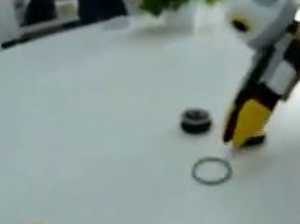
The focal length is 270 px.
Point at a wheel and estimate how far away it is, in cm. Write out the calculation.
Pixel: (195, 122)
Endpoints: (180, 121), (211, 121)
Size in the image = 211 - 180 = 31 px
Actual size: about 4.2 cm
Distance = focal length * actual size / size in the image = 270 * 4.2 / 31 = 36.6 cm
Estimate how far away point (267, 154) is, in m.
0.312
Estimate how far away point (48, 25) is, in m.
2.178
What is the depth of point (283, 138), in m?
0.340
